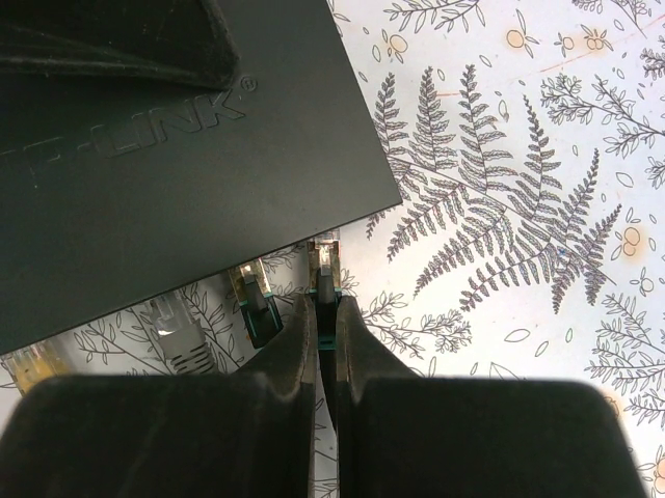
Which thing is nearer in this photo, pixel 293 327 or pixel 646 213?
pixel 293 327

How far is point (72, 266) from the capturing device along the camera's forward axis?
11.6 centimetres

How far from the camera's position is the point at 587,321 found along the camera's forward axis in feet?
0.601

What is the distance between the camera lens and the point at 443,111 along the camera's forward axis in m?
0.173

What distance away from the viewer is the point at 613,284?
18.7 centimetres

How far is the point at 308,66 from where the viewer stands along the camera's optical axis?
134mm

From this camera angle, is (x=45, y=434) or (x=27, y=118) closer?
(x=45, y=434)

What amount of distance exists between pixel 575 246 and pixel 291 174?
136 millimetres

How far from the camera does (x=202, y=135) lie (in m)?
0.126

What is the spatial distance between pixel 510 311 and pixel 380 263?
2.45 inches

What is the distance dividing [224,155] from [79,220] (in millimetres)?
46

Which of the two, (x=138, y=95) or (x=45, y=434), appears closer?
(x=45, y=434)

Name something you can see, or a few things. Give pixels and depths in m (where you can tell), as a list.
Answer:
- fern-print table [520,156]: 0.179 m
- network switch [157,187]: 0.122 m
- clear plug [329,265]

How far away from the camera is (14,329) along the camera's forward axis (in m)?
0.113

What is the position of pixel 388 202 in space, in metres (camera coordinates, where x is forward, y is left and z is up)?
(0.137, -0.018, 0.017)

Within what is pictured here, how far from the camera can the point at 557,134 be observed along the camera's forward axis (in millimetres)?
184

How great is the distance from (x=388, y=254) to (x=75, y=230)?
108 mm

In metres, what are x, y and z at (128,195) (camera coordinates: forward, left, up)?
(0.120, 0.061, 0.017)
